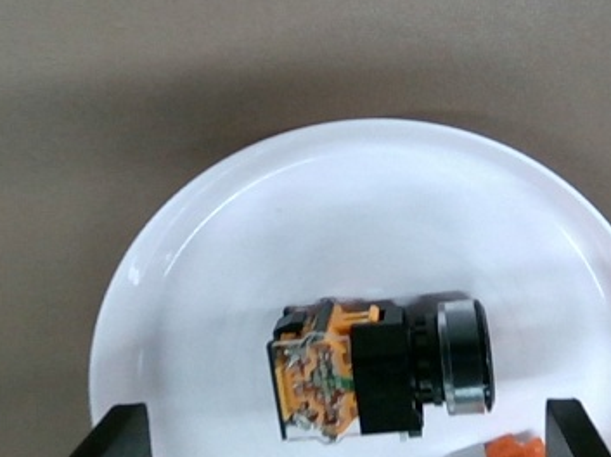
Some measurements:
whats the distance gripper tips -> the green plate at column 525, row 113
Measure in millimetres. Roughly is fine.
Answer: Green plate not found
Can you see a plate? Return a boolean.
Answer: True
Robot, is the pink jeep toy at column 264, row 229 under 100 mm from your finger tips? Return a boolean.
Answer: Pink jeep toy not visible
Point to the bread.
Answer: Bread not visible
